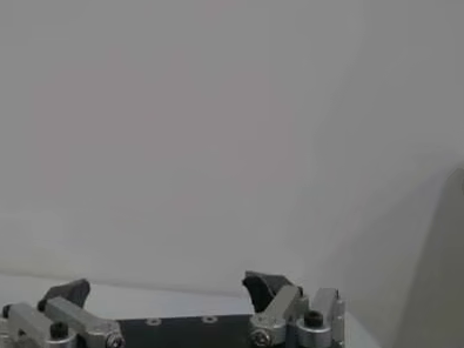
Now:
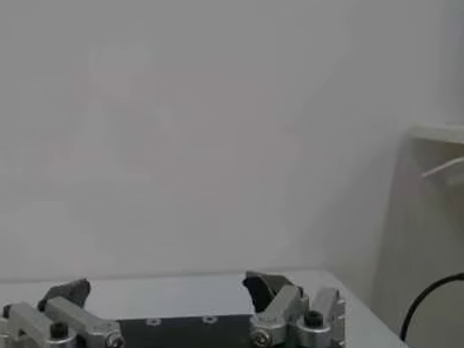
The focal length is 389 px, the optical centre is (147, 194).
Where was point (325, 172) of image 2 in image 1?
[357, 199]
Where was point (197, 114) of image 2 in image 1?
[222, 117]
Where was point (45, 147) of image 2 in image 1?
[52, 133]
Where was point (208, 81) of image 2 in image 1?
[238, 82]
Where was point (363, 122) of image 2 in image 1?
[407, 149]
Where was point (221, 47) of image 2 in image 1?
[257, 47]
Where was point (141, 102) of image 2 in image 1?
[162, 97]
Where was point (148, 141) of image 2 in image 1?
[164, 140]
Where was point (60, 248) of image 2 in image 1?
[55, 244]
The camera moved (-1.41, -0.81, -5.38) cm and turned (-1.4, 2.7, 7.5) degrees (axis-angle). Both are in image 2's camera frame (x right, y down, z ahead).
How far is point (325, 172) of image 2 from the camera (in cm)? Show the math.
Match in image 1: (357, 199)
Lens distortion: small
With the camera's turn undone = (357, 199) rotated by (1.4, -2.7, -7.5) degrees = (332, 164)
Parallax in y = 164 - 172 = -8 px, too small to triangulate
Depth ≈ 59.5 cm
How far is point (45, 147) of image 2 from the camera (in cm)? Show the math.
Match in image 1: (52, 133)
Lens distortion: small
With the camera's turn undone = (52, 133) rotated by (1.4, -2.7, -7.5) degrees = (24, 137)
Parallax in x = 24 - 45 = -21 px
Pixels from centre = 24 - 147 = -123 px
Depth = (focal length * move right - pixels from centre * move ahead) / parallax = (389 * (-1.41) - (-123) * (-5.38)) / (-21) = (-548.49 - 661.74) / (-21) = -1210.23 / (-21) = 57.6 cm
